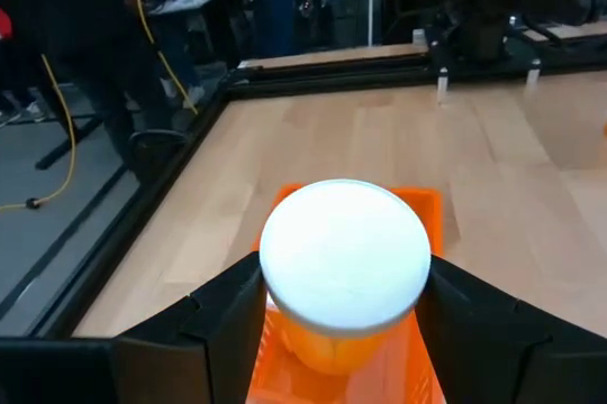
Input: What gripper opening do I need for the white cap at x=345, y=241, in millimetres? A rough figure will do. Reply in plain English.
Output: Approximately 46 mm.
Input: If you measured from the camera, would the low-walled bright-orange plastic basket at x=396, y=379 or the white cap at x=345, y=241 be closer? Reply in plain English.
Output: The white cap is closer.
